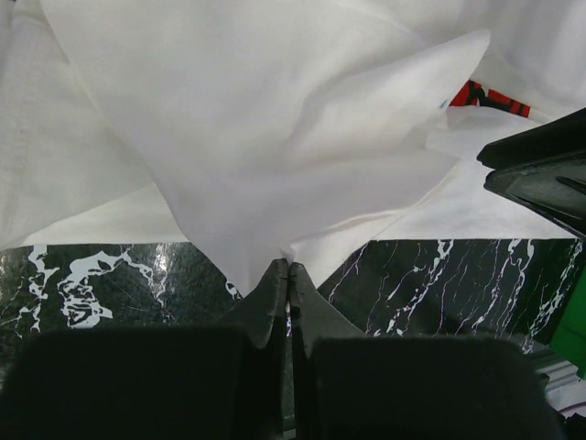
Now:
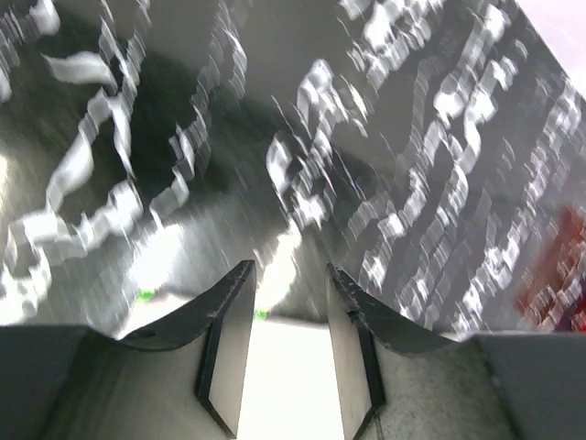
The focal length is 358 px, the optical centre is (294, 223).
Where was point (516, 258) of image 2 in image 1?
out of view
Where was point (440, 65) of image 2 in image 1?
out of view
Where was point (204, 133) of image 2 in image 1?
out of view
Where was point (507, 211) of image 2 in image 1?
out of view
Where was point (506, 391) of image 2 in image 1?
on the gripper
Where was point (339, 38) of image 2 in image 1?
out of view
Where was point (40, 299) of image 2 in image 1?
out of view
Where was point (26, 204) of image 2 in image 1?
out of view
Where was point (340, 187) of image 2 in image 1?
out of view
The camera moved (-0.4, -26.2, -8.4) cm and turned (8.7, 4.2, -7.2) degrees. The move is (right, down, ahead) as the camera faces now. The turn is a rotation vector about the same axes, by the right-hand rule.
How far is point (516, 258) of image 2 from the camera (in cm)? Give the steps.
In image 1: out of view, so can't triangulate
Estimated depth ≈ 40.3 cm
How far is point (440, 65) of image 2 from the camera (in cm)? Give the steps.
In image 1: out of view, so can't triangulate
Estimated depth ≈ 26.0 cm
